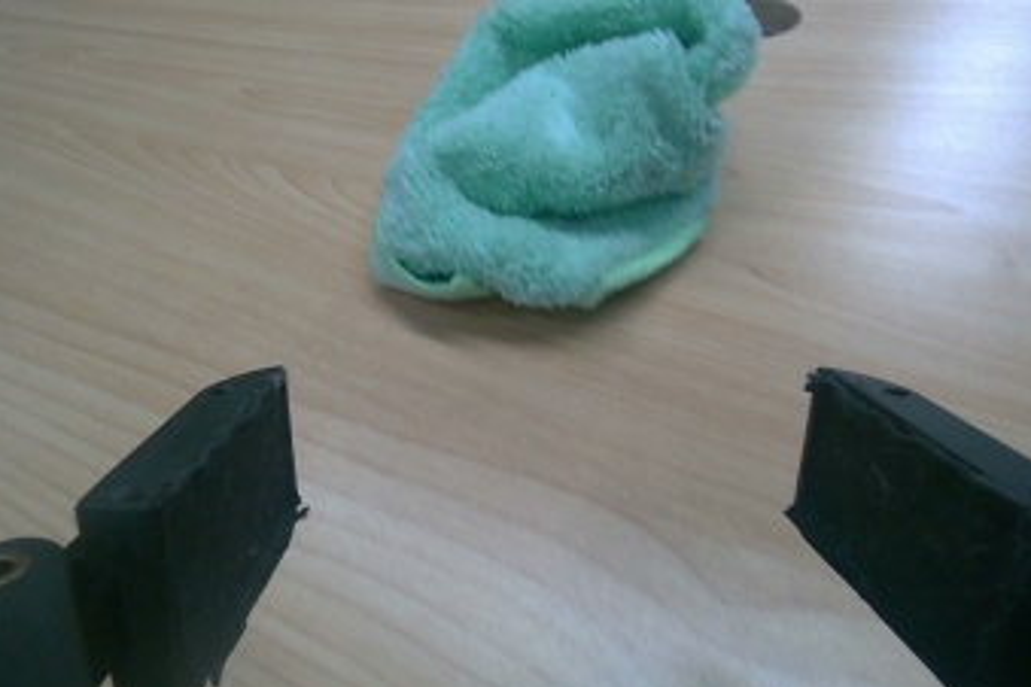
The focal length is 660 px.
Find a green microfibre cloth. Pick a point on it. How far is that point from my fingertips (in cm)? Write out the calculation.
Where the fingertips would meet: at (540, 415), depth: about 11.2 cm
Green microfibre cloth: at (548, 189), depth: about 20.3 cm
Forward = object depth - fingertip depth = 20.3 - 11.2 = 9.1 cm
Right of the fingertips: about 1.0 cm
Down from the fingertips: about -6.3 cm
Total distance = sqrt(forward^2 + right^2 + down^2) = sqrt(9.1^2 + 1.0^2 + (-6.3)^2) = 11.1 cm
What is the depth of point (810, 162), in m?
0.246
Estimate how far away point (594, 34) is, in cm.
21.7
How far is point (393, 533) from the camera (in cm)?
17.1
